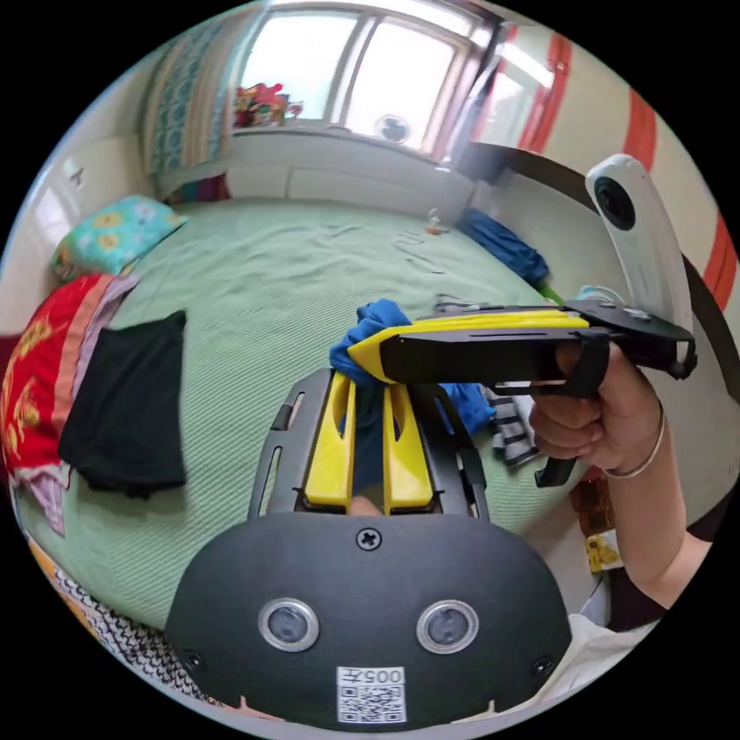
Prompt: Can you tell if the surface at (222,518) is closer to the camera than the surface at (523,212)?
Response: yes

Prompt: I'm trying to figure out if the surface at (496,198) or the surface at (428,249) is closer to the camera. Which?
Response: surface at (428,249)

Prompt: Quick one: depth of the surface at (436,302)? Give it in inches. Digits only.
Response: 24.5

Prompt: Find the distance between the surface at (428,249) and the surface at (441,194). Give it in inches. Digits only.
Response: 40.1

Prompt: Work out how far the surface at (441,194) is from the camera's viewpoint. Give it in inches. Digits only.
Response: 54.6

